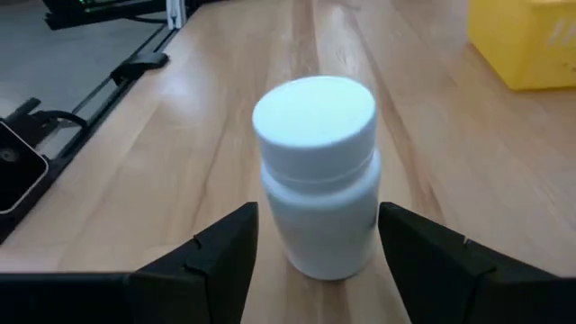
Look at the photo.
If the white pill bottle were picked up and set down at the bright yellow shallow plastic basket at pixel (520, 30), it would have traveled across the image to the right.
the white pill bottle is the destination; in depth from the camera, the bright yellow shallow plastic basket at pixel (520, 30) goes closer
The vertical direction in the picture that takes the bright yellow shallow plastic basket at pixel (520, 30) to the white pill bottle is down.
